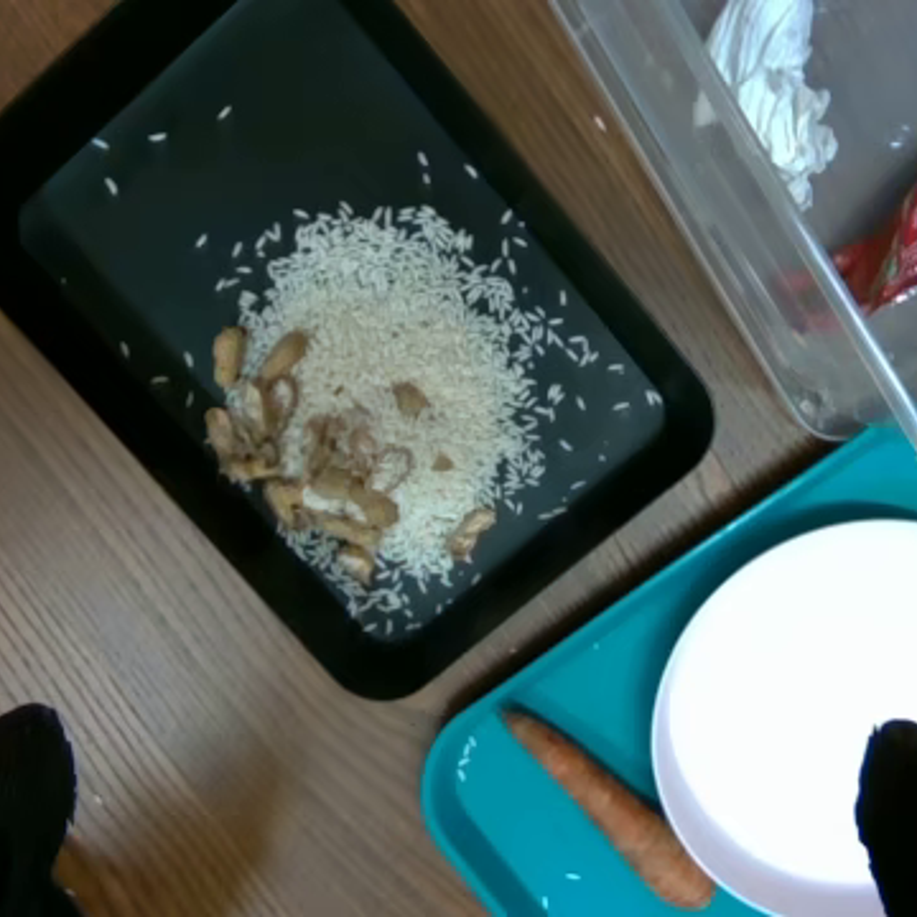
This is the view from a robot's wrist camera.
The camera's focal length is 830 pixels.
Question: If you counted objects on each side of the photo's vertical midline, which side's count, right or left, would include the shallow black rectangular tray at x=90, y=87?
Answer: left

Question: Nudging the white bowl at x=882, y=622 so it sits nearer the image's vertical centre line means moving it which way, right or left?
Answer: left

